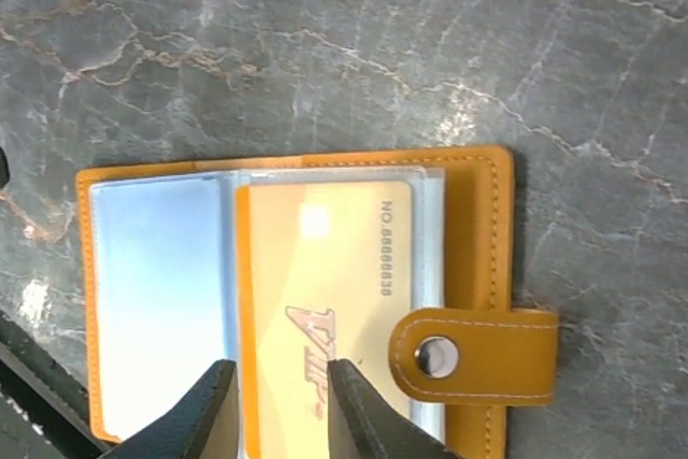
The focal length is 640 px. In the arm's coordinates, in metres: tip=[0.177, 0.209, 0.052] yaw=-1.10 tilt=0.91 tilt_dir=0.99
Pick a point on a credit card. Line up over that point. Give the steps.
Credit card: pixel (330, 312)
Where the gripper would land: (345, 349)
Error right in the picture ≈ -0.005 m
Error up in the picture ≈ 0.009 m
Picture right, in the arm's axes = (cos(yaw), sin(yaw)) = (cos(-1.10), sin(-1.10)) = (0.454, -0.891)
Picture up, in the arm's axes = (-sin(yaw), cos(yaw)) = (0.891, 0.454)
Move = error right · picture right + error up · picture up = -0.005 · (0.454, -0.891) + 0.009 · (0.891, 0.454) = (0.006, 0.009) m
New position = tip + move = (0.177, 0.209) + (0.006, 0.009) = (0.183, 0.218) m
Length of the move = √(0.006² + 0.009²) = 0.011 m
Lined up before the move (within 0.02 m)? 0.011 < 0.02, so yes
